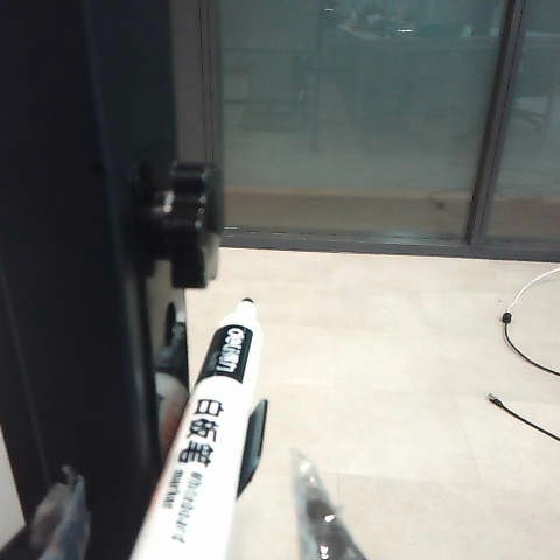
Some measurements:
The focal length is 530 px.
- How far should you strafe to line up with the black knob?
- 0.1 centimetres left.
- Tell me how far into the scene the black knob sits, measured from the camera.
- Around 9.1 centimetres.
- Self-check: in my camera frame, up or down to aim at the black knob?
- Up.
